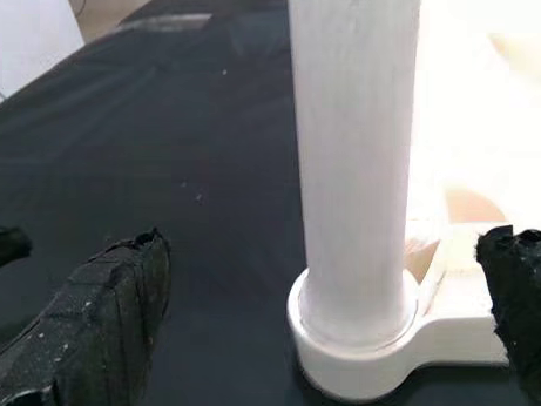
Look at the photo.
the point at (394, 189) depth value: 16 centimeters
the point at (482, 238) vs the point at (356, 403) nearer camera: the point at (482, 238)
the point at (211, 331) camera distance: 25 centimeters
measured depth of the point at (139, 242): 10 centimeters
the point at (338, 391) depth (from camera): 21 centimeters
